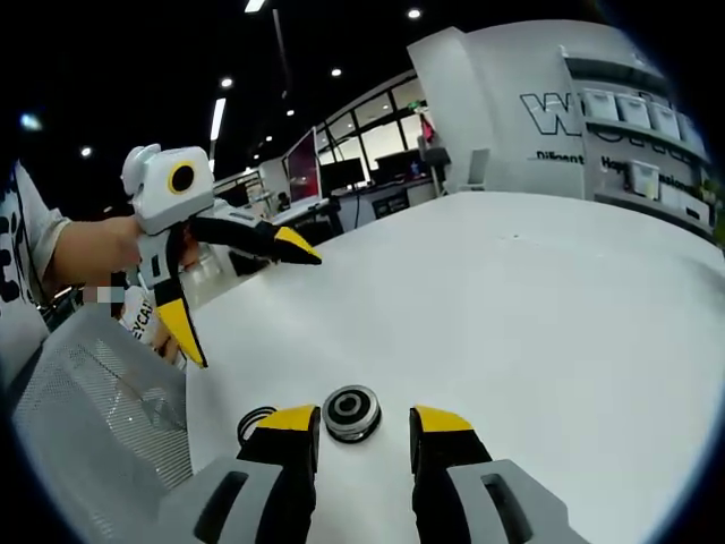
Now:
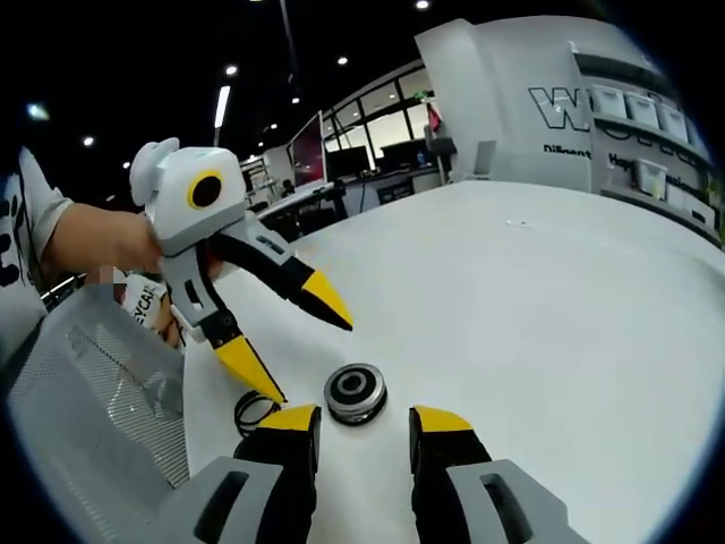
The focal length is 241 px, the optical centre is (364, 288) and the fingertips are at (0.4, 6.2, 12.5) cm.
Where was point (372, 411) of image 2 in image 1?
[367, 430]
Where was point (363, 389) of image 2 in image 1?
[358, 410]
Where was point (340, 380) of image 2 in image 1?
[336, 402]
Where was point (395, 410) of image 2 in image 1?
[389, 429]
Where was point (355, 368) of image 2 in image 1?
[350, 390]
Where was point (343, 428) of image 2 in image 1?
[341, 446]
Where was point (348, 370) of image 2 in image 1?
[344, 392]
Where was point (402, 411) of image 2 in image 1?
[396, 427]
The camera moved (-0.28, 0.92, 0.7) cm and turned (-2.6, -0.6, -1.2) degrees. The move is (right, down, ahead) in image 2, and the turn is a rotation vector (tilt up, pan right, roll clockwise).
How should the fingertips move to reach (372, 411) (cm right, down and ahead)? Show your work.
Match in image 1: (367, 430)
Lens distortion: too large to triangulate
Estimated depth: about 14.0 cm
Right of the camera: about 0.5 cm
Down from the camera: about 7.9 cm
Offset = (right, down, depth) - fingertips = (0.5, 7.9, 14.0) - (0.4, 6.2, 12.5) = (0.1, 1.7, 1.5) cm
Between the fingers? maybe
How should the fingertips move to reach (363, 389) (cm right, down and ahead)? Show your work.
Match in image 1: (358, 410)
Lens distortion: small
Corrected for the turn = (358, 410) rotated by (2.6, 0.6, 1.2) degrees = (358, 396)
Shift in y = 396 - 389 = 7 px, too small to triangulate
Estimated depth: about 14.6 cm
Right of the camera: about -0.1 cm
Down from the camera: about 6.5 cm
Offset = (right, down, depth) - fingertips = (-0.1, 6.5, 14.6) - (0.4, 6.2, 12.5) = (-0.5, 0.3, 2.1) cm
Between the fingers? no
